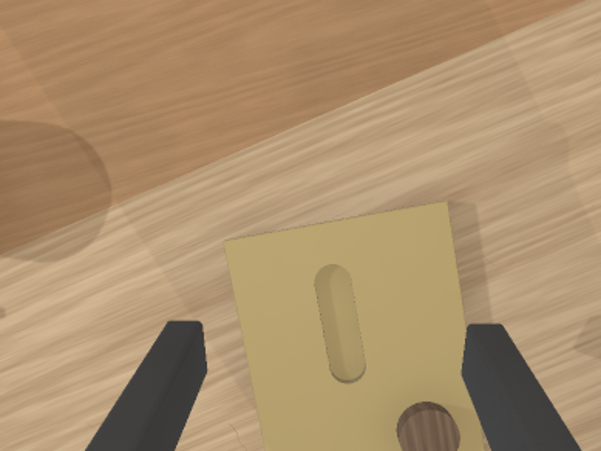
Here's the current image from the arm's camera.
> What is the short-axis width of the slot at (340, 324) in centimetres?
1.6 centimetres
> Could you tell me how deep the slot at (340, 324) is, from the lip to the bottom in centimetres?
0.5 centimetres
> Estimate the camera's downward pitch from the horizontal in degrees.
87°
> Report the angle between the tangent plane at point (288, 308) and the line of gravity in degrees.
90°
